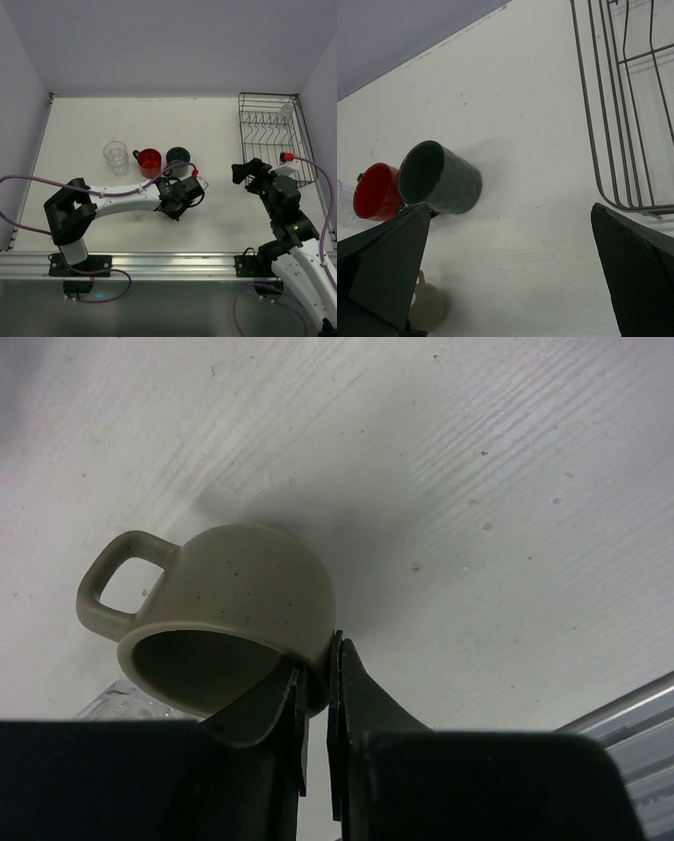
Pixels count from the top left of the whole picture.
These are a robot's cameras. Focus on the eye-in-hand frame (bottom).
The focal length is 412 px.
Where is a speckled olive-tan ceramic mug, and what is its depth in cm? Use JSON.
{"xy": [232, 600], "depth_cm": 11.2}
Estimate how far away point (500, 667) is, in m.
0.193
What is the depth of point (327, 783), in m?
0.248
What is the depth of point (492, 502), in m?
0.157
